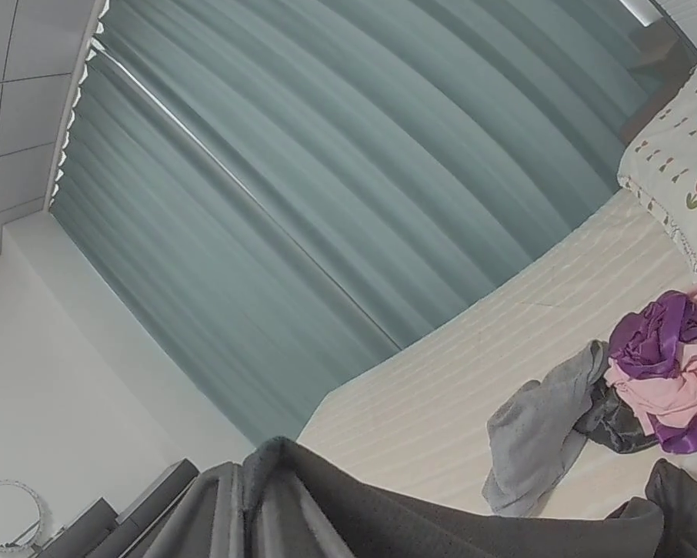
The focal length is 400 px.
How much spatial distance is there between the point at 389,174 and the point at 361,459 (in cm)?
115.0

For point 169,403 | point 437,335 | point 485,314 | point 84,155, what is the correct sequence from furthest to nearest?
1. point 169,403
2. point 84,155
3. point 437,335
4. point 485,314

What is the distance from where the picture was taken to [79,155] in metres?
2.374

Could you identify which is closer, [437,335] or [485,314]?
[485,314]

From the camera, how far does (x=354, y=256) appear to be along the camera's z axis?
1.961m

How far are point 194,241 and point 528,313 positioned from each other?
1888mm

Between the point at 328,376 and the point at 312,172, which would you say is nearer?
the point at 312,172

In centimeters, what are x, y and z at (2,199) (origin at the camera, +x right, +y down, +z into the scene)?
(-257.3, -60.4, 222.4)

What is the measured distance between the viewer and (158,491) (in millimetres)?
2328

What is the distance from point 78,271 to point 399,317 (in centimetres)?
253.4

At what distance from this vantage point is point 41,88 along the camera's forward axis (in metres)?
1.858

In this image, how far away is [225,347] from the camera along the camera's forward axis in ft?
8.547

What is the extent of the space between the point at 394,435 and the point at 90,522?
2.162 metres

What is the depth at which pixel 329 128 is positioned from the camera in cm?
172.8

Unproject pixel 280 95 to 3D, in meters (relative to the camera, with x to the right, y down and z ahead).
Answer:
(-0.286, -0.848, 1.726)

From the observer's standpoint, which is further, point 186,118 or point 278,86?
point 186,118

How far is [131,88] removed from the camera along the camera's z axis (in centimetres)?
197.8

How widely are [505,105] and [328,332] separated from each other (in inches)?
55.48

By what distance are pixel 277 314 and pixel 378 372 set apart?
0.841 m

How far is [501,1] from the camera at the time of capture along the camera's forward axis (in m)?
1.298

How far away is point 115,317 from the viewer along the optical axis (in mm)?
2757

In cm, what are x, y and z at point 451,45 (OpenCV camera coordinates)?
(43.5, -88.0, 142.5)

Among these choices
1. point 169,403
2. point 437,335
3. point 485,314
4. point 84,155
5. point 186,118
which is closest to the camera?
point 485,314
